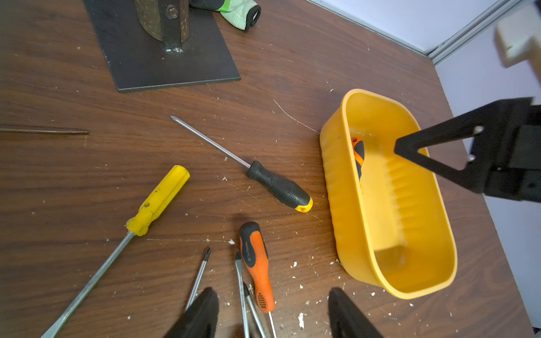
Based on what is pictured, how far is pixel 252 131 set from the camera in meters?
0.252

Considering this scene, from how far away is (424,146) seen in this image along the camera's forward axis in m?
0.186

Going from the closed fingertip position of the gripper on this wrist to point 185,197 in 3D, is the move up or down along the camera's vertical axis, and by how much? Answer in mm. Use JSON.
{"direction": "up", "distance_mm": 35}

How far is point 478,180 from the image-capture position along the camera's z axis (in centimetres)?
14.5

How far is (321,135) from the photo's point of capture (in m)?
0.279

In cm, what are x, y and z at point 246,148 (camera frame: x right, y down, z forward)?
(-3.1, -4.1, 24.3)

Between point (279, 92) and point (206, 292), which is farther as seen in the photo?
point (279, 92)

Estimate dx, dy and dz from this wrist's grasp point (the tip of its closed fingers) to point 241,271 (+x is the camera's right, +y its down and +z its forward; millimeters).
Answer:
(-31, 39, 107)

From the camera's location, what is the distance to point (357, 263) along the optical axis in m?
0.212

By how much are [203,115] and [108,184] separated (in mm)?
117

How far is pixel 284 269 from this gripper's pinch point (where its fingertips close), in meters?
0.133

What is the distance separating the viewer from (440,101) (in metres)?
0.518

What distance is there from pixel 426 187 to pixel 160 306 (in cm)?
36.5

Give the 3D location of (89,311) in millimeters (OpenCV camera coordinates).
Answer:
(-143, 95, 148)

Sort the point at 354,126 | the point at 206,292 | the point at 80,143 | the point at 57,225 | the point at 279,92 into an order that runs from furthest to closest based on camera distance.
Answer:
the point at 354,126, the point at 279,92, the point at 80,143, the point at 57,225, the point at 206,292

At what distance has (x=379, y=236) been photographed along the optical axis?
0.290m

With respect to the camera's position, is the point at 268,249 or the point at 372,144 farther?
the point at 372,144

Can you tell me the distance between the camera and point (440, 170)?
0.175m

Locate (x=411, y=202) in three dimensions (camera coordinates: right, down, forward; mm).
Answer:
(222, 30, 300)

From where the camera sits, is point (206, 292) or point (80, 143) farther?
point (80, 143)

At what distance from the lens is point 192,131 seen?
0.213 meters

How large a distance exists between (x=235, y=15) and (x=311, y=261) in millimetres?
339

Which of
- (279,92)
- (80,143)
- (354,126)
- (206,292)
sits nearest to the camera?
(206,292)

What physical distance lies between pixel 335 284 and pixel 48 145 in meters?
0.323

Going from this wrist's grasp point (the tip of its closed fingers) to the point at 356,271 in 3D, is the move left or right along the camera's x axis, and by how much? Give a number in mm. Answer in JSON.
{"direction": "right", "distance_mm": 98}

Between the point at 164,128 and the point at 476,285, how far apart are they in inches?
23.29

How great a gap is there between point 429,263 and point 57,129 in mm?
445
